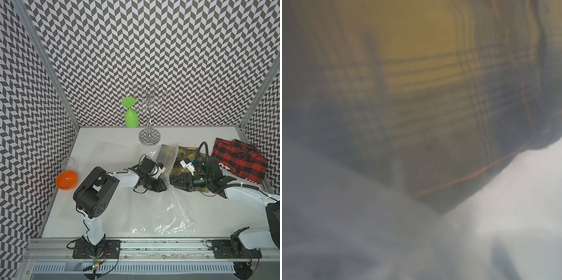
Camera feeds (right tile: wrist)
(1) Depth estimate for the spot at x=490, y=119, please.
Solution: 77 mm
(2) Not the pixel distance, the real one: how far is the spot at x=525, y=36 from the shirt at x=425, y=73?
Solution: 67 mm
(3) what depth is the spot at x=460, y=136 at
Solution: 75 mm
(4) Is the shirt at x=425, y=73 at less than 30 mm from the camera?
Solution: No
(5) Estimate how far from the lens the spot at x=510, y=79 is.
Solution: 77 mm
